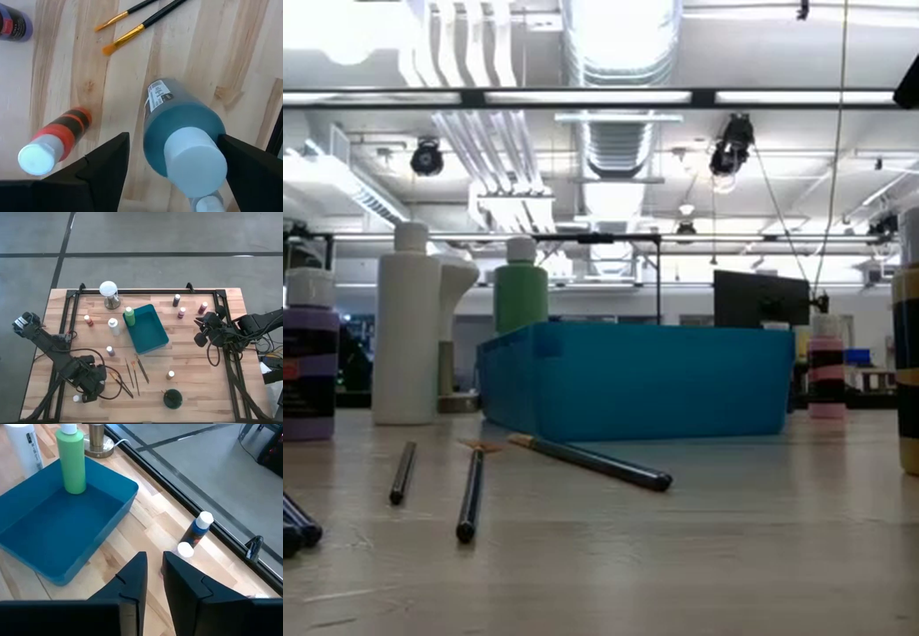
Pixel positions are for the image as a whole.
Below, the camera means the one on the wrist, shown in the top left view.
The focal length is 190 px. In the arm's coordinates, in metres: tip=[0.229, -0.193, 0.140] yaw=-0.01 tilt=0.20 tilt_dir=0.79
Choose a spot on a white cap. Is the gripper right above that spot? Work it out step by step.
White cap: pixel (186, 154)
Spot straight below the gripper: (174, 140)
Error right in the picture: about -0.002 m
Error up in the picture: about 0.006 m (as if seen from straight overhead; perspective puts the point's pixel below the landing spot)
Picture right, in the arm's axes = (cos(yaw), sin(yaw)) = (cos(-0.01), sin(-0.01)) = (1.000, -0.010)
Picture up, in the arm's axes = (-sin(yaw), cos(yaw)) = (0.010, 1.000)
Move = error right * picture right + error up * picture up = -0.002 * (1.000, -0.010) + 0.006 * (0.010, 1.000) = (-0.002, 0.006) m
Goal = tip + move = (0.229, -0.193) + (-0.002, 0.006) = (0.227, -0.187) m
Length of the move = sqrt((-0.002)^2 + 0.006^2) = 0.006 m
Lined up (within 0.02 m)? 0.006 < 0.02, so yes
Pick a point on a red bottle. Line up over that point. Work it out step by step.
Red bottle: pixel (54, 141)
Spot straight below the gripper: (174, 140)
Error right in the picture: about -0.087 m
Error up in the picture: about -0.018 m
Picture right, in the arm's axes = (cos(yaw), sin(yaw)) = (cos(-0.01), sin(-0.01)) = (1.000, -0.010)
Picture up, in the arm's axes = (-sin(yaw), cos(yaw)) = (0.010, 1.000)
Move = error right * picture right + error up * picture up = -0.087 * (1.000, -0.010) + (-0.018) * (0.010, 1.000) = (-0.087, -0.017) m
Goal = tip + move = (0.229, -0.193) + (-0.087, -0.017) = (0.142, -0.210) m
Length of the move = sqrt((-0.087)^2 + (-0.017)^2) = 0.089 m
Lined up before moving (within 0.02 m)? 0.089 >= 0.02, so no
